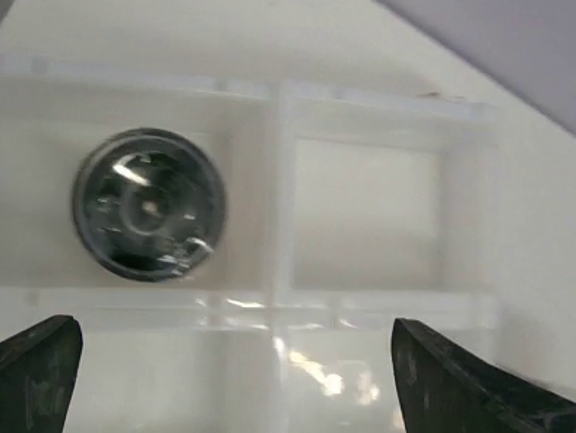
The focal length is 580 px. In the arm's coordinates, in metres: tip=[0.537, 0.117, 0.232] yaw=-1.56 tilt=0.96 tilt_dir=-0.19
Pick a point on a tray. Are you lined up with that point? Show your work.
Tray: pixel (382, 129)
Where the gripper would land if lowered vertically: (168, 313)
Error right in the image ≈ 0.130 m
Error up in the image ≈ 0.108 m
Image right, in the arm's axes = (cos(yaw), sin(yaw)) = (cos(-1.56), sin(-1.56)) = (0.011, -1.000)
Image up, in the arm's axes = (-sin(yaw), cos(yaw)) = (1.000, 0.011)
Move = error right * image right + error up * image up = 0.130 * (0.011, -1.000) + 0.108 * (1.000, 0.011) = (0.109, -0.129) m
New position = tip + move = (0.537, 0.117) + (0.109, -0.129) = (0.646, -0.012) m
Distance to move = sqrt(0.109^2 + (-0.129)^2) = 0.169 m
Lined up (within 0.02 m)? 0.169 >= 0.02, so no
